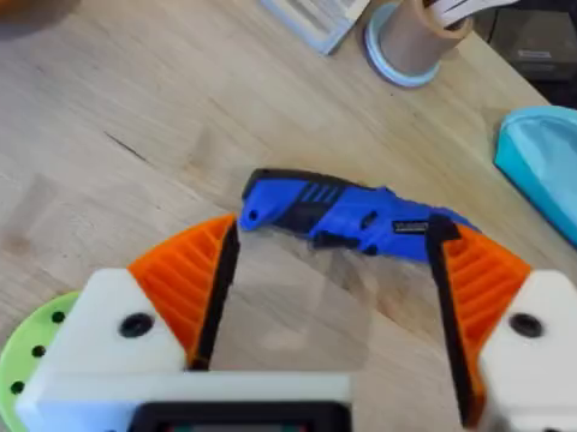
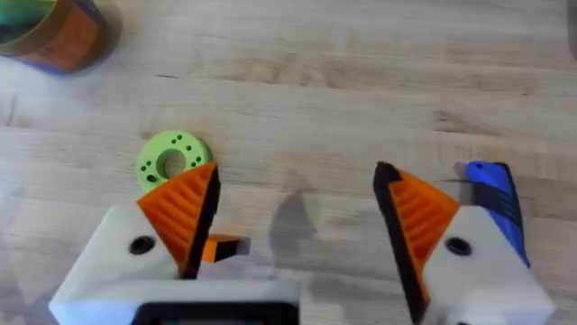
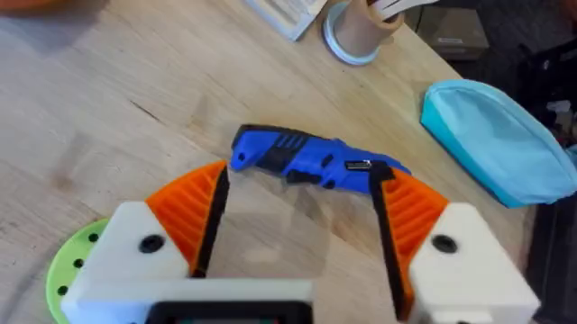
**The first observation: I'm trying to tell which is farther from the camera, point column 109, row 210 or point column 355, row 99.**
point column 355, row 99

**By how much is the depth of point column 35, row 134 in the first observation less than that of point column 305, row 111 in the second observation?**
13.7 cm

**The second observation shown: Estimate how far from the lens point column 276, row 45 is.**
44.3 cm

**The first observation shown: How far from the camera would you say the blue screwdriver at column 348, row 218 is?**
29.7 cm

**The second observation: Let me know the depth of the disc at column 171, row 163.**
41.7 cm

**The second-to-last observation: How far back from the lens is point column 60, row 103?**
45.1 cm

